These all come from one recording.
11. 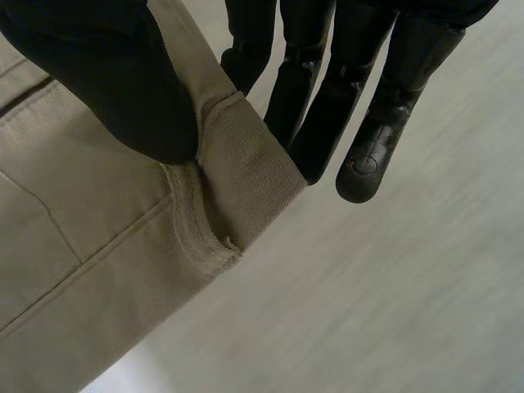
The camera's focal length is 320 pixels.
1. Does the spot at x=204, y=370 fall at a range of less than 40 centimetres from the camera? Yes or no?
no
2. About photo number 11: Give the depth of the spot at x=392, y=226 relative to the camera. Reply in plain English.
55.6 centimetres or so.
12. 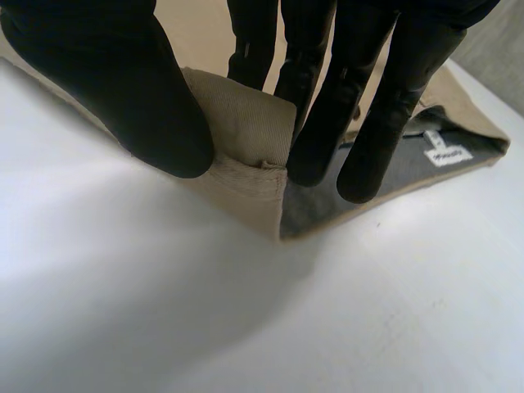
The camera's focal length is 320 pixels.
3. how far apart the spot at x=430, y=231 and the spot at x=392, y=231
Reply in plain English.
Close to 3.3 centimetres.
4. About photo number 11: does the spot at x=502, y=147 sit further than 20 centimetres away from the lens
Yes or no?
yes
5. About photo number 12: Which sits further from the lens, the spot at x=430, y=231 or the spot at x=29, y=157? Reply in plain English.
That's the spot at x=430, y=231.
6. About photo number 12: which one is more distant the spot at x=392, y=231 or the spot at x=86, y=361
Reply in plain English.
That would be the spot at x=392, y=231.
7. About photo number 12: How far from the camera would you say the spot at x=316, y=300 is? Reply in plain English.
Roughly 14.0 centimetres.
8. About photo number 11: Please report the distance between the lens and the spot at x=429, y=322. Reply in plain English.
Depth: 52.4 centimetres.
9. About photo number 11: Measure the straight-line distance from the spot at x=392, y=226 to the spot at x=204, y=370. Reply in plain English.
They're about 40.4 centimetres apart.
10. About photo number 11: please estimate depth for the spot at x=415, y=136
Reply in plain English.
58.1 centimetres or so.
